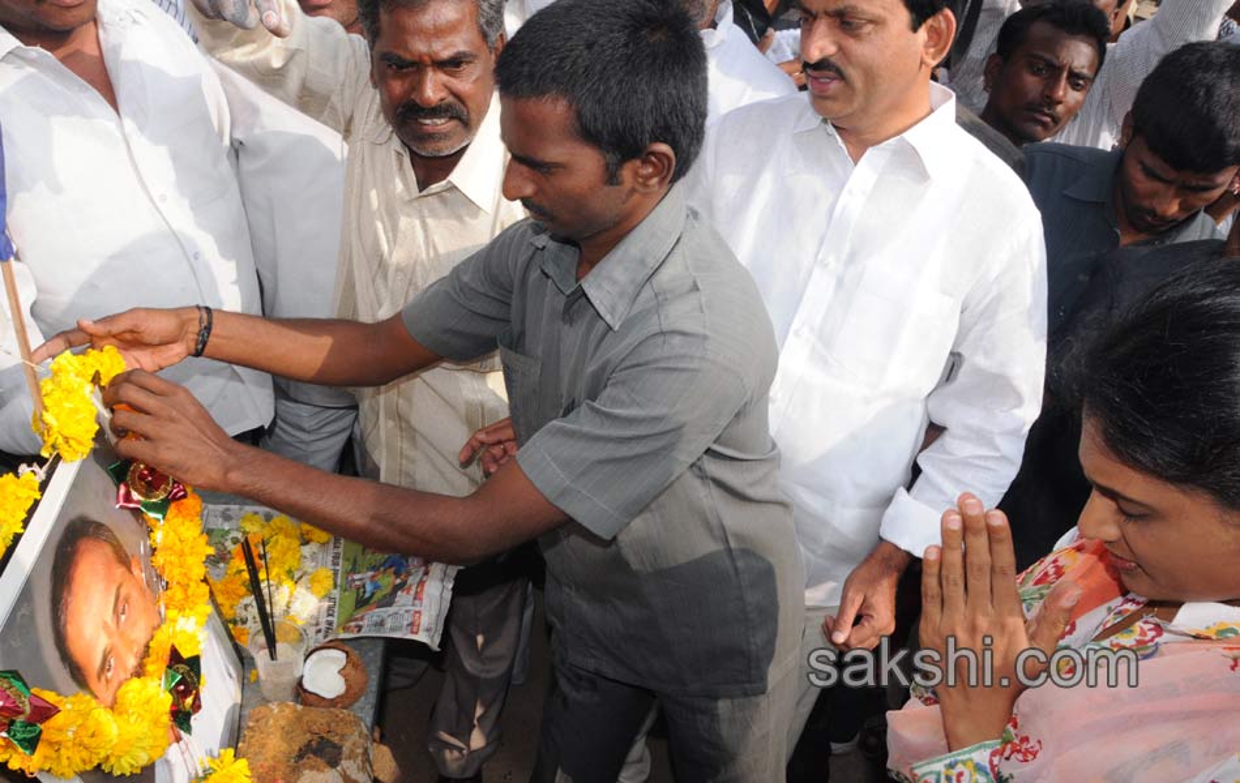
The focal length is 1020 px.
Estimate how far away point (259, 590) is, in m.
2.314
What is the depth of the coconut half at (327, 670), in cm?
224.0
